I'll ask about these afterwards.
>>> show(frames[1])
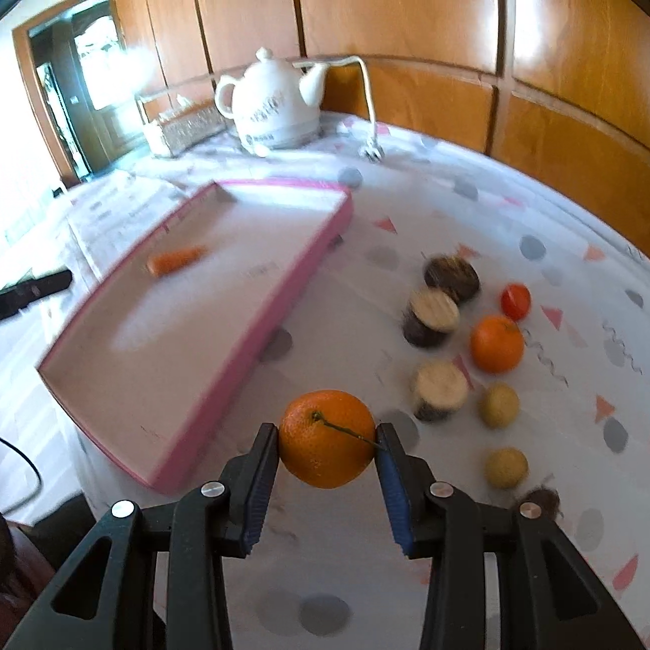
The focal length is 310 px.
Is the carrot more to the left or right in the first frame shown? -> left
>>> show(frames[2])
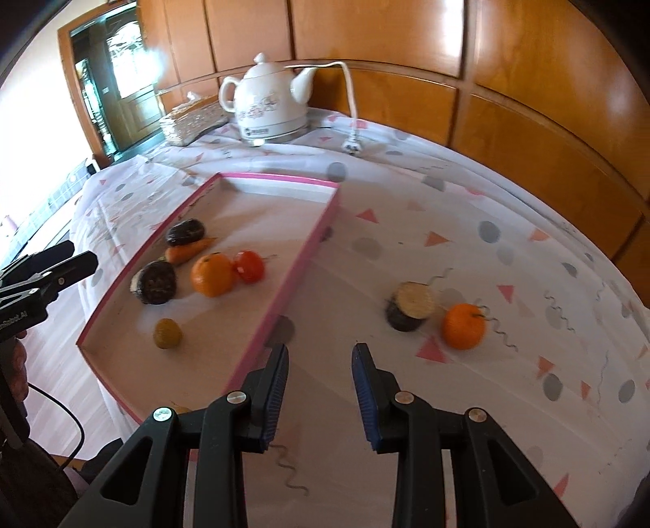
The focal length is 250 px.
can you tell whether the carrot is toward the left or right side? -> left
